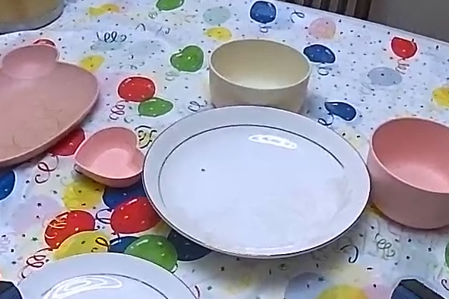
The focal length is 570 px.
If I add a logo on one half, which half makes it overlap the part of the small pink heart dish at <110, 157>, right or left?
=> left
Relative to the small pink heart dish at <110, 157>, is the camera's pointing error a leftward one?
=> no
